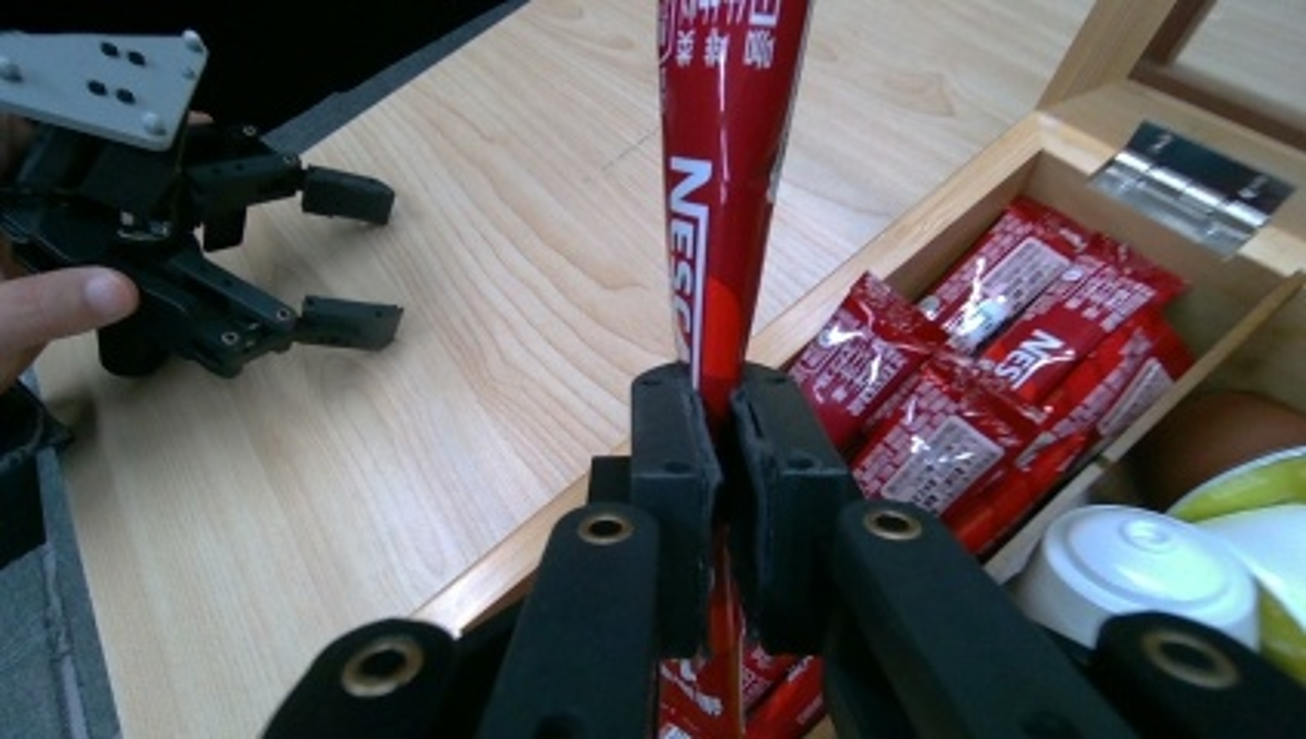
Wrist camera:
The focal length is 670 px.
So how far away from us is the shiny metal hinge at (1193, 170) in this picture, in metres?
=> 0.174m
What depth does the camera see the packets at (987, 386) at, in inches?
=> 6.0in
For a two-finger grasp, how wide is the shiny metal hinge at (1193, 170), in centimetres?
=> 2.1cm
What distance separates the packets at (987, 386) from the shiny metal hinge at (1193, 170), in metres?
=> 0.088m
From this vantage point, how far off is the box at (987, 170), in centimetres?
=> 19.1cm
